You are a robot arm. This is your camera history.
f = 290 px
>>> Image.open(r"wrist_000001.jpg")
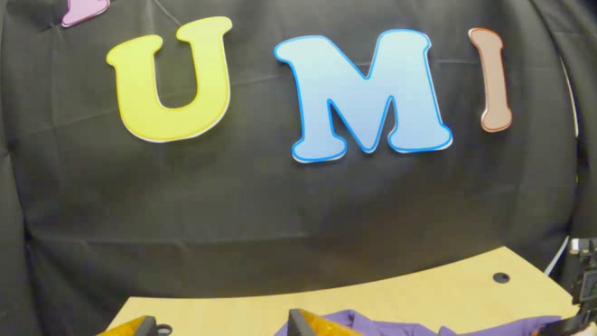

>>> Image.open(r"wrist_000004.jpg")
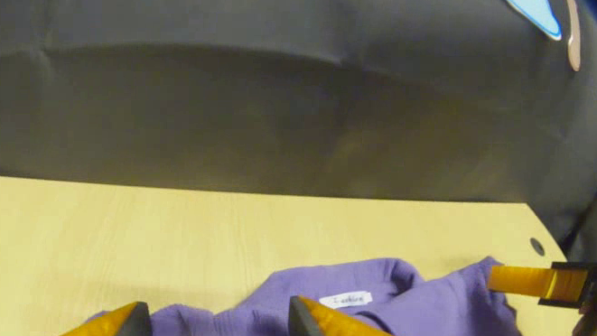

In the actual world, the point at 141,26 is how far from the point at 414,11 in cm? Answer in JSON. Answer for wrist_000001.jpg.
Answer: {"estimate_cm": 75.9}
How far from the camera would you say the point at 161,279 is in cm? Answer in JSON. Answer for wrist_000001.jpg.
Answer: {"estimate_cm": 68.1}
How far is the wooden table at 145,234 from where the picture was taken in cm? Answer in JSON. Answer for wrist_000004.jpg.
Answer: {"estimate_cm": 24.5}
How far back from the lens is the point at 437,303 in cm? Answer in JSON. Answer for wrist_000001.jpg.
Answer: {"estimate_cm": 58.6}
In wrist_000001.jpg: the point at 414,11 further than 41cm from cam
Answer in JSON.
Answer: {"estimate": true}
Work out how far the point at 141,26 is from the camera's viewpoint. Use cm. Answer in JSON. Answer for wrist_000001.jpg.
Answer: {"estimate_cm": 63.4}
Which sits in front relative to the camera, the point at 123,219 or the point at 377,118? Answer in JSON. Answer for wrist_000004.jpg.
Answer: {"estimate": "point at 123,219"}
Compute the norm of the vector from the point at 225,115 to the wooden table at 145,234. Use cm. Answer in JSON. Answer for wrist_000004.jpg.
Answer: {"estimate_cm": 15.7}
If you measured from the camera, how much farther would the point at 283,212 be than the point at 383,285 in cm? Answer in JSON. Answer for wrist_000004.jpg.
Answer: {"estimate_cm": 7.6}
